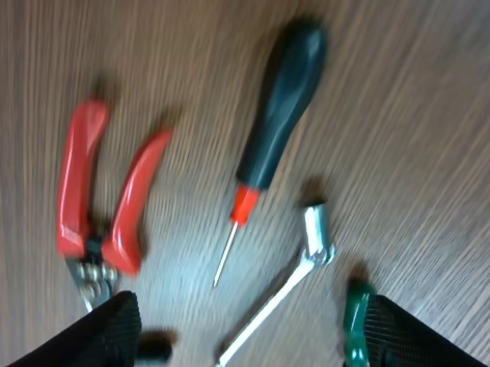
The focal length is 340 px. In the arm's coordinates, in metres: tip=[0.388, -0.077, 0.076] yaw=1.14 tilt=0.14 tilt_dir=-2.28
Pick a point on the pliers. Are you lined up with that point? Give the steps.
Pliers: at (101, 254)
Where the gripper would land: (274, 187)
Offset right in the picture ~ -0.103 m
Offset up in the picture ~ -0.046 m
Picture right, in the arm's axes = (cos(yaw), sin(yaw)) = (cos(1.14), sin(1.14)) = (0.418, 0.909)
Picture up, in the arm's axes = (-sin(yaw), cos(yaw)) = (-0.909, 0.418)
Move = offset right * picture right + offset up * picture up = -0.103 * (0.418, 0.909) + (-0.046) * (-0.909, 0.418) = (-0.001, -0.113) m
New position = tip + move = (0.388, -0.077) + (-0.001, -0.113) = (0.387, -0.190) m
Distance to move = sqrt((-0.001)**2 + (-0.113)**2) = 0.113 m
Lined up (within 0.02 m)? 0.113 >= 0.02, so no
